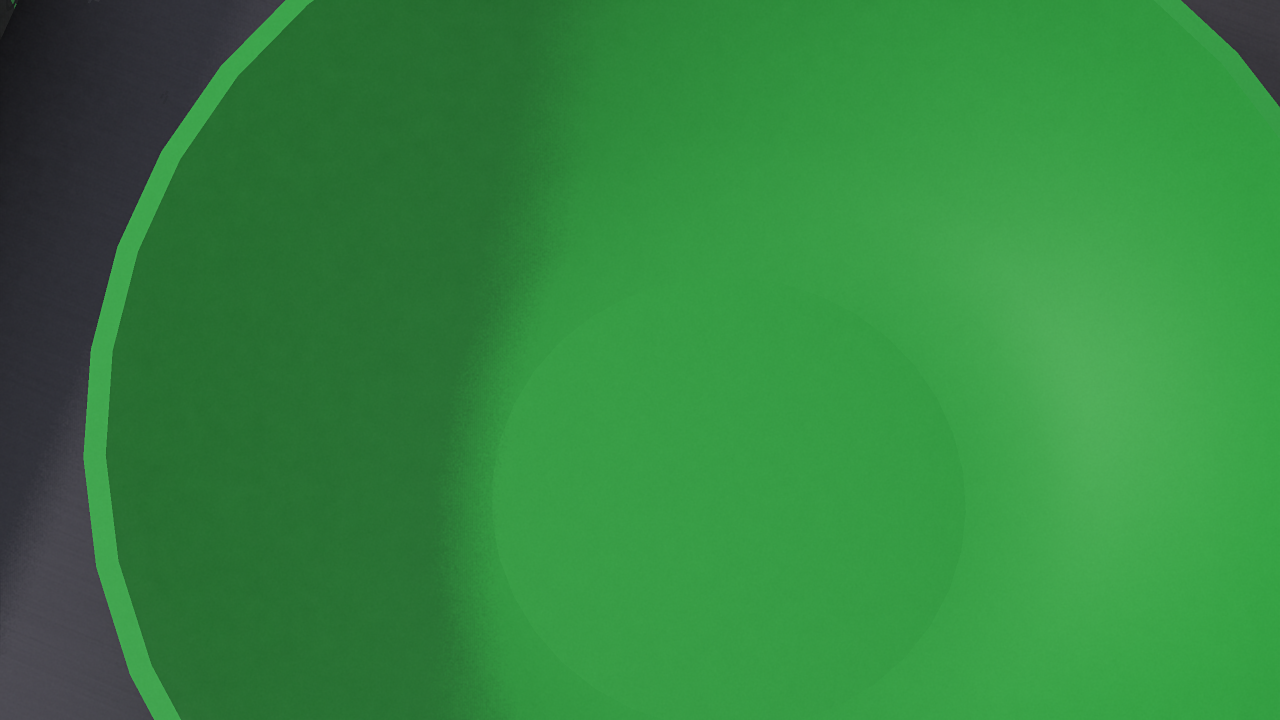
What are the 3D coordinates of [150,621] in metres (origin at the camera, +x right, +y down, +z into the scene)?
(-0.065, 0.035, 0.318)

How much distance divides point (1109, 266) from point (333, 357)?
0.393 feet

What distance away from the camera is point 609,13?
0.374 metres

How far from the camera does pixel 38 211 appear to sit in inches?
15.35

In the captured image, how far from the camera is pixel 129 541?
1.056 ft

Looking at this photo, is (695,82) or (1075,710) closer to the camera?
(1075,710)

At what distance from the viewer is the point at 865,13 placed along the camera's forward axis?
1.225ft

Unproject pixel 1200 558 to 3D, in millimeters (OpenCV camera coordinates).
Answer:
(82, 29, 348)

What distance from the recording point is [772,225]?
38.4 cm

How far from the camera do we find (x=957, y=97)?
0.374 m

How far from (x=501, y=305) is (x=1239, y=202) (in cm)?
11.4

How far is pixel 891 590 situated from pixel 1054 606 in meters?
0.024

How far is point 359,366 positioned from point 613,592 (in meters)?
0.052

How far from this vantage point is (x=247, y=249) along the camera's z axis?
0.354 m

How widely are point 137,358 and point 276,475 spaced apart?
0.102 feet

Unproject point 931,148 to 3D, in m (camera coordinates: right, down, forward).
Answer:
(0.046, -0.033, 0.378)

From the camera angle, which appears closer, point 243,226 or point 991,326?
point 243,226

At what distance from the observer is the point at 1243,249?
0.351m

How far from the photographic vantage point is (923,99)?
0.376 m

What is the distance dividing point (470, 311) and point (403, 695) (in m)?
0.063
